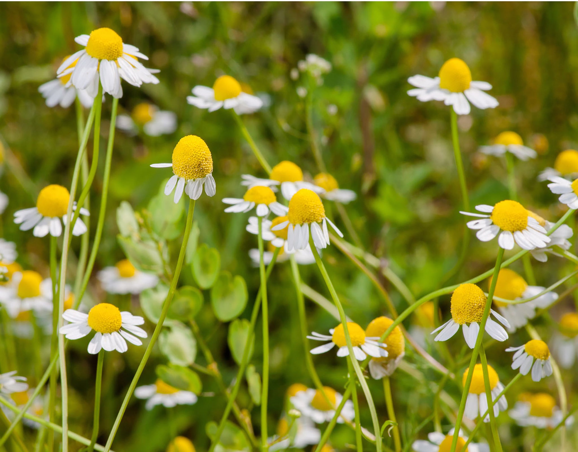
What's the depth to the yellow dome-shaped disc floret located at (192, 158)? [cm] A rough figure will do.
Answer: 17
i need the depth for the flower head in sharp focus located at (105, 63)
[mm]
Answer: 188
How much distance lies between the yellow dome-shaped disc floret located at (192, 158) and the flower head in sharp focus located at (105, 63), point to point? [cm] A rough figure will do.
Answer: 4
